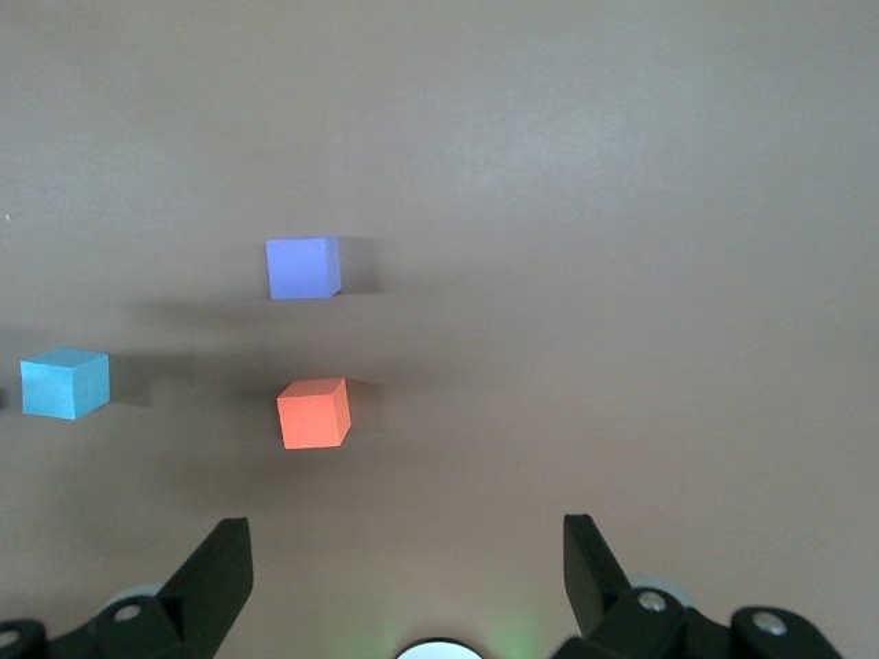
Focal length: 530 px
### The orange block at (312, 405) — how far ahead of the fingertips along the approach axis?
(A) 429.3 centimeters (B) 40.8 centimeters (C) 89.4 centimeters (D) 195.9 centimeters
B

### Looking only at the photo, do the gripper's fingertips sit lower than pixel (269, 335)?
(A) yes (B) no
A

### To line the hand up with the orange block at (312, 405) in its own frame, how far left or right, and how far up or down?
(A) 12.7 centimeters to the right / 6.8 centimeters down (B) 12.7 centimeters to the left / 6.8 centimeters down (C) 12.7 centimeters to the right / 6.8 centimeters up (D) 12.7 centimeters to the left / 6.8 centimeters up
B

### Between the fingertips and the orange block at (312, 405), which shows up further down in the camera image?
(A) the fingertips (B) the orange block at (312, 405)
A

